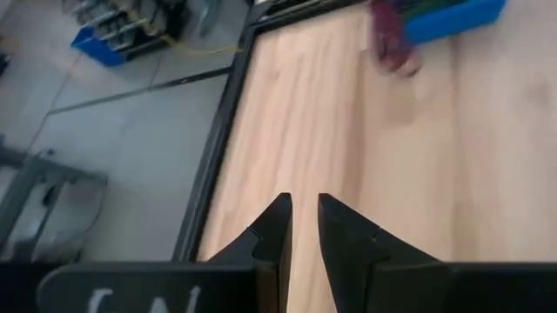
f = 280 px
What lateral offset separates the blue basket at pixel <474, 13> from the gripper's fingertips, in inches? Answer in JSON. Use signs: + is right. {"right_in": 9.5}
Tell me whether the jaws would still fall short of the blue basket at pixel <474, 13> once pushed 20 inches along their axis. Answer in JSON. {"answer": false}
